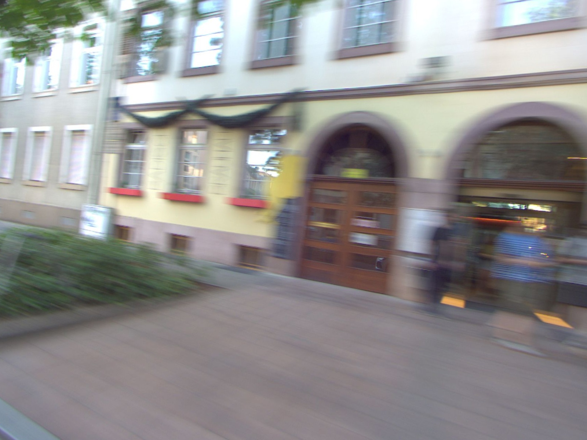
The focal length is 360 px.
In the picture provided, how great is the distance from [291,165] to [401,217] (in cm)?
283

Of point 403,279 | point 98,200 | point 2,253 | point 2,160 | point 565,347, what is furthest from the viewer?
point 2,160

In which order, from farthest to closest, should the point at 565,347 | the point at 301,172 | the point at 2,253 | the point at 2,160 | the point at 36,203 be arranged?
the point at 2,160, the point at 36,203, the point at 301,172, the point at 565,347, the point at 2,253

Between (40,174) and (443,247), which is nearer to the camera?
(443,247)

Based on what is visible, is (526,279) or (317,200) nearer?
(526,279)

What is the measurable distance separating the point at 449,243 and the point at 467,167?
455 cm

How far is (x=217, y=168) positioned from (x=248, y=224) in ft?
6.04

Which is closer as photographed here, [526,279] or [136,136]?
[526,279]

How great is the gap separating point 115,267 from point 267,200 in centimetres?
468

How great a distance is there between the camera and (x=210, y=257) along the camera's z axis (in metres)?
9.82

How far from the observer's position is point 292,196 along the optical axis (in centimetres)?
880

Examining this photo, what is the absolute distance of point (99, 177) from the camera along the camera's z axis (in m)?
12.1

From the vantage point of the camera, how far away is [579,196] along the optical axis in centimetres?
786

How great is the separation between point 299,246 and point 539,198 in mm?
5365

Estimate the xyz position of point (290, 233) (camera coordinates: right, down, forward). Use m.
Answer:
(-0.10, 0.32, 8.76)

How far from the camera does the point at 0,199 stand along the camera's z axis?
14.9m

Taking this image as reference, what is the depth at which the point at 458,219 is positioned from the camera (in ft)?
33.0

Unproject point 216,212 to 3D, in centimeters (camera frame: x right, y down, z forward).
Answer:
(-213, -21, 989)

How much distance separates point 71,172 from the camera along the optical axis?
13.1 metres

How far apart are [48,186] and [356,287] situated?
12274 millimetres

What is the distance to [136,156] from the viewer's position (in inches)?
460

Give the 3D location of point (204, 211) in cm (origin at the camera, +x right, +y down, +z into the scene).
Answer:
(-250, -22, 1006)

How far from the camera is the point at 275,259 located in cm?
895
